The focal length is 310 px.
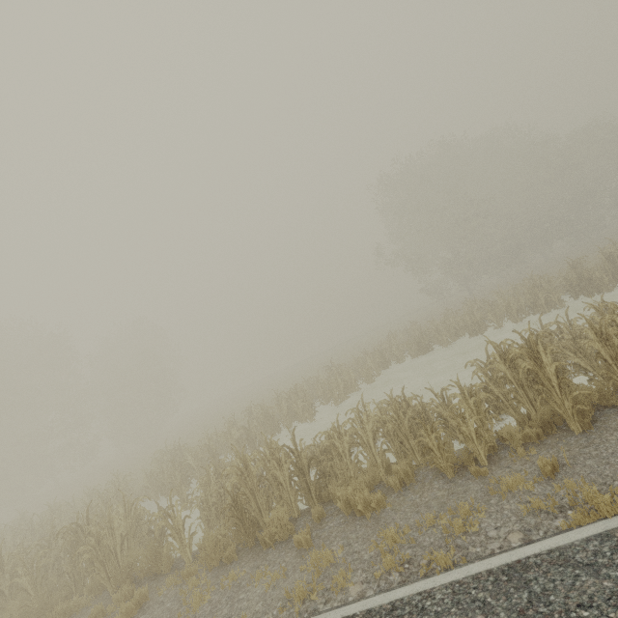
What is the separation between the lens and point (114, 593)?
697 cm

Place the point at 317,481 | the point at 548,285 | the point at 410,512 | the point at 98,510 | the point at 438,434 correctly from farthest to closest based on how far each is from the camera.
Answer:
the point at 548,285 → the point at 98,510 → the point at 317,481 → the point at 438,434 → the point at 410,512

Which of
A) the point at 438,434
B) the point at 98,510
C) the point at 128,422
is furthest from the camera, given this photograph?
the point at 128,422

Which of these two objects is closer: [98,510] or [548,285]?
[98,510]

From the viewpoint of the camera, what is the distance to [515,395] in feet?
22.2

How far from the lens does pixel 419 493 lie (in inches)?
235

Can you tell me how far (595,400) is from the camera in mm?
5559

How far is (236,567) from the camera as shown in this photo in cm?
633

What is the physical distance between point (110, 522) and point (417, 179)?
34.6m

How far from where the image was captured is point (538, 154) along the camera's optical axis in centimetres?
3105

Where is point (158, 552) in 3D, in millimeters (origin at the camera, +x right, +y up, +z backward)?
(-3698, -6004, -7609)

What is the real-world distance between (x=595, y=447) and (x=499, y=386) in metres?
2.32

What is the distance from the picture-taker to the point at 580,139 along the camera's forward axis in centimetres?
3222

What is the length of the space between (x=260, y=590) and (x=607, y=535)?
17.0ft

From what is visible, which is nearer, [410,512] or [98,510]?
[410,512]

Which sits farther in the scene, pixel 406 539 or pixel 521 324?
pixel 521 324

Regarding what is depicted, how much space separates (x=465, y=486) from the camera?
561 cm

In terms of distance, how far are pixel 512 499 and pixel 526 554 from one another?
4.14ft

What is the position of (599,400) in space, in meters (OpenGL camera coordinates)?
(5.67, -1.78, -6.04)
